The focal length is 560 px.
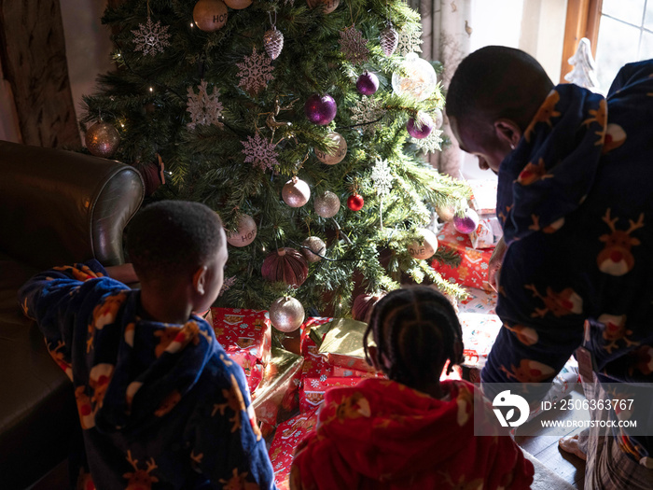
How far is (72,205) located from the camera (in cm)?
145

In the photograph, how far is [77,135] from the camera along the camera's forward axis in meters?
2.78

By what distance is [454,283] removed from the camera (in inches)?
89.8

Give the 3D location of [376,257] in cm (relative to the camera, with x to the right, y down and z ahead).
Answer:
(19, 5, 209)

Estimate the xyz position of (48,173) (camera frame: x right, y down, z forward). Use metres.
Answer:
(-0.76, -0.20, 1.52)

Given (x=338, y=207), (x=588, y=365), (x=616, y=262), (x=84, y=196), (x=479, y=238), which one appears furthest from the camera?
(x=479, y=238)

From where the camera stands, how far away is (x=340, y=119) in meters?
1.92

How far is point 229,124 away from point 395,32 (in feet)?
1.87

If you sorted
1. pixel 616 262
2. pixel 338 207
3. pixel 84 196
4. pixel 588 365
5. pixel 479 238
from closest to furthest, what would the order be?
pixel 616 262 < pixel 588 365 < pixel 84 196 < pixel 338 207 < pixel 479 238

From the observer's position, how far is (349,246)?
208 centimetres

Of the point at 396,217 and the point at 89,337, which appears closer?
the point at 89,337

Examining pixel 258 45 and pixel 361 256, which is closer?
pixel 258 45

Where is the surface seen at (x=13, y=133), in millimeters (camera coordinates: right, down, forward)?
(-1492, -529, 2654)

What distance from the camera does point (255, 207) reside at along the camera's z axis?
189 centimetres

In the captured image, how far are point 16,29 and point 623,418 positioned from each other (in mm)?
2722

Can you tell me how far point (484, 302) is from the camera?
2277 millimetres

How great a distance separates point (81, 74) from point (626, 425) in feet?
8.63

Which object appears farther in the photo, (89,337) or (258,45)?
(258,45)

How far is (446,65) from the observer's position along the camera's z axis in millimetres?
2352

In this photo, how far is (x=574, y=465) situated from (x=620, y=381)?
80 cm

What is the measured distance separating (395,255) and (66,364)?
1.27 metres

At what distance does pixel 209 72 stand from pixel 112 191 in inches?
20.7

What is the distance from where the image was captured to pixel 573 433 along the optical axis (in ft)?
5.71
